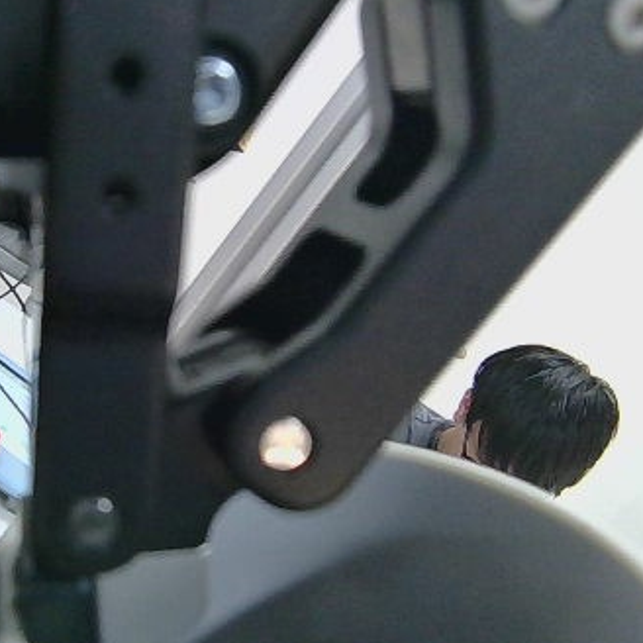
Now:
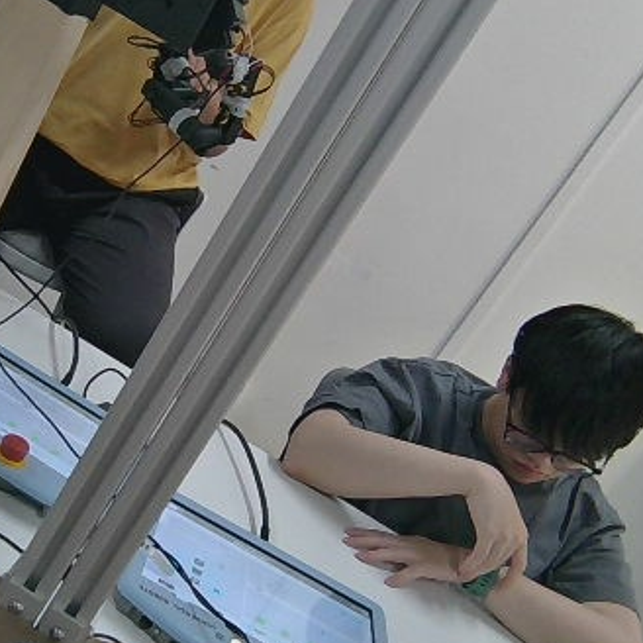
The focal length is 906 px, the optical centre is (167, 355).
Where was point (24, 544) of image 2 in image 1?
out of view
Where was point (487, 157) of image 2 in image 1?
hidden
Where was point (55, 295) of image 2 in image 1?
[28, 289]
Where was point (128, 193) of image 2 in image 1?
hidden
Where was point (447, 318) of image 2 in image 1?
hidden
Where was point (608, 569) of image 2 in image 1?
hidden
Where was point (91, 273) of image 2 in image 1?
hidden
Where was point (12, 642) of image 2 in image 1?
out of view
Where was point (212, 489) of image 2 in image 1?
hidden
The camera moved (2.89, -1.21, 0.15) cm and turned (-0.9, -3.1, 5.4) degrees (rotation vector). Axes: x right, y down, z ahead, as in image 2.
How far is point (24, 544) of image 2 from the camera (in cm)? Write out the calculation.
Match in image 1: out of view, so can't triangulate
Estimated depth ≈ 85.9 cm
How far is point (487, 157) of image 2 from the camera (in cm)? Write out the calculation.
Match in image 1: hidden, so can't triangulate
Estimated depth ≈ 228.6 cm
